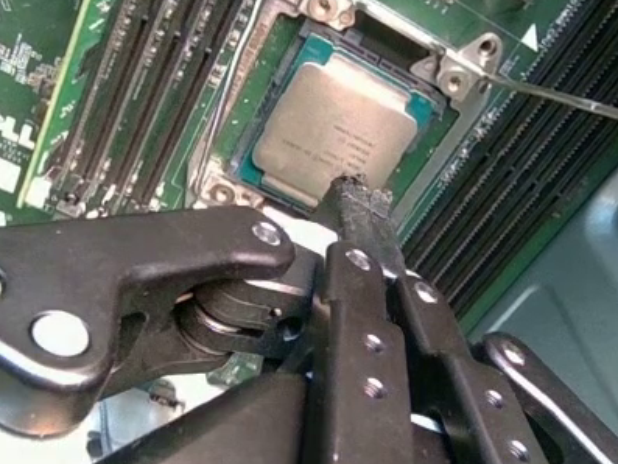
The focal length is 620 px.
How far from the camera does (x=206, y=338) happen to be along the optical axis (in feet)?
0.361

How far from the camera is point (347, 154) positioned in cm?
19.9

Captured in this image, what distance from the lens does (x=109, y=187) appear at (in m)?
0.209

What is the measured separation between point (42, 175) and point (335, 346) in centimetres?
13.8

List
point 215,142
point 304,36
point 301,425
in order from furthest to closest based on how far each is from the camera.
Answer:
point 215,142 → point 304,36 → point 301,425

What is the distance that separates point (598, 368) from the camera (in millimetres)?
182

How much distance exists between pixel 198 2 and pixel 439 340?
0.124 m

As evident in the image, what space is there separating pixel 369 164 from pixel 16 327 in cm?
14.7

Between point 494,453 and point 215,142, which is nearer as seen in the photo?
point 494,453

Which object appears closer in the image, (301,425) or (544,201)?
(301,425)

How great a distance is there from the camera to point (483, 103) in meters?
0.197

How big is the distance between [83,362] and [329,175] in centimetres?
14.3

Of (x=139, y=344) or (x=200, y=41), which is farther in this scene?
(x=200, y=41)

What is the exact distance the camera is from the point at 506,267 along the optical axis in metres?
0.230

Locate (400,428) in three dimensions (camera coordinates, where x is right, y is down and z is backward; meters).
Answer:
(0.012, 0.025, -0.078)

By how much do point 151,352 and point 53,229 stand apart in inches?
1.17

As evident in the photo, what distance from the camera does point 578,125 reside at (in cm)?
20.1

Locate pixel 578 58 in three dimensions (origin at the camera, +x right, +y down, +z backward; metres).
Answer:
(0.083, -0.053, -0.191)

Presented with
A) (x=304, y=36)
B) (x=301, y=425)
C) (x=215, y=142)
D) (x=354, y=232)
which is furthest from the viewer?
(x=215, y=142)

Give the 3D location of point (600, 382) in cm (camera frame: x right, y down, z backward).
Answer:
(8.5, 4.4, -17.9)

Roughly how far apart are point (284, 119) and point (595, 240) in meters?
0.112

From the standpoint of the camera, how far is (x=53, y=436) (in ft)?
0.225

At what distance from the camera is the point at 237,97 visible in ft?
0.653
